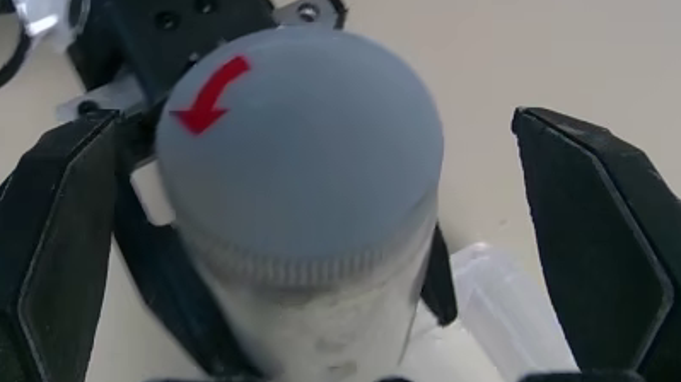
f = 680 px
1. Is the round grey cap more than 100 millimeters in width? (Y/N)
N
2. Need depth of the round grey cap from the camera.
117 millimeters
